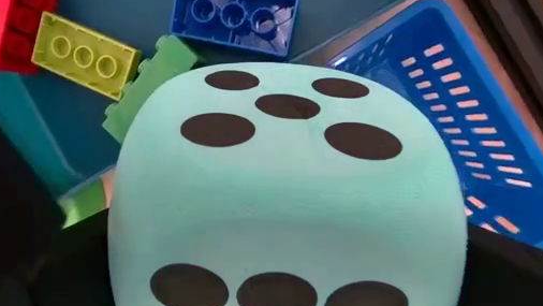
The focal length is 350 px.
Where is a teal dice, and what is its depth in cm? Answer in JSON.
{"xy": [289, 220], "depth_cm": 6.8}
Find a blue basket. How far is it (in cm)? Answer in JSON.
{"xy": [417, 56], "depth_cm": 16.7}
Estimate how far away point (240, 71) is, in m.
0.108
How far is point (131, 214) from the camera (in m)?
0.073
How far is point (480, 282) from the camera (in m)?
0.076
